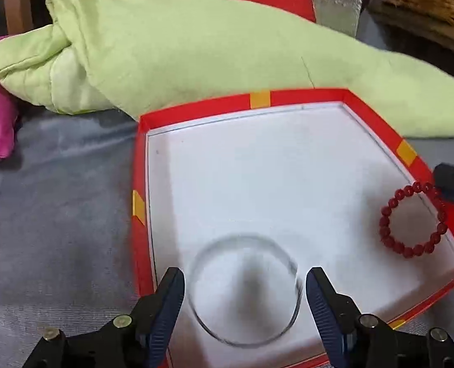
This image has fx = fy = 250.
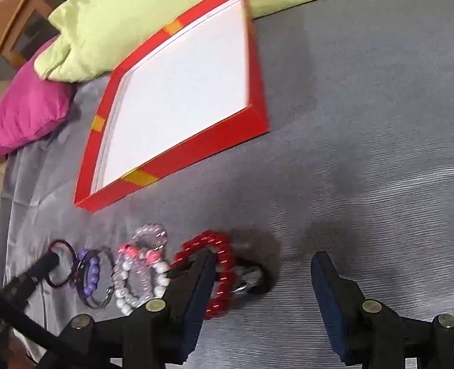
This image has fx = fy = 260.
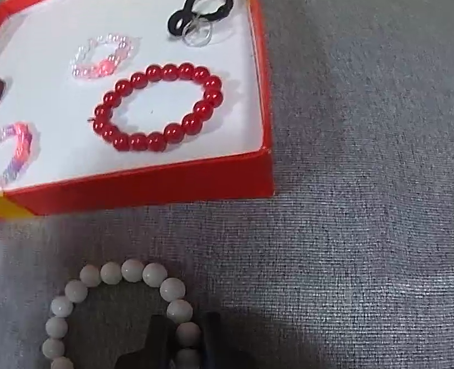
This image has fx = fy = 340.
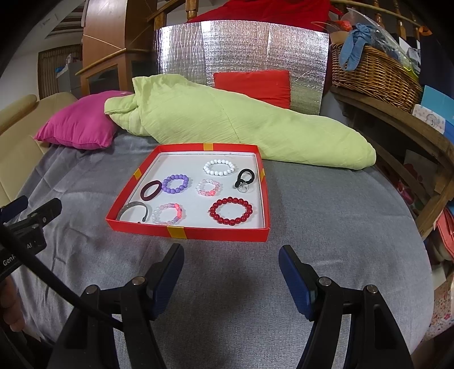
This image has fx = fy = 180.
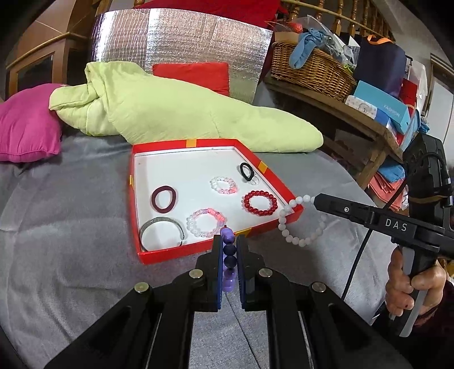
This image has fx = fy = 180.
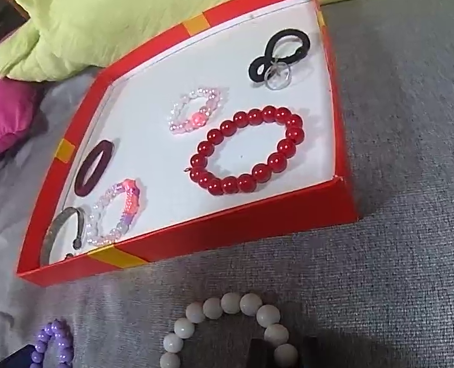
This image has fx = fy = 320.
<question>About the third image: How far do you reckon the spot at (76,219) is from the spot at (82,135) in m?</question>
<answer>0.050</answer>
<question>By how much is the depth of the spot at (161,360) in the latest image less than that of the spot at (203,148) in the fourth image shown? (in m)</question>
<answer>0.299</answer>
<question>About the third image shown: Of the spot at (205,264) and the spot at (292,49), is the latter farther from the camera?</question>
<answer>yes</answer>
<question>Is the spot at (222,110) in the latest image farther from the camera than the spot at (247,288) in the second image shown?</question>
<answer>yes</answer>
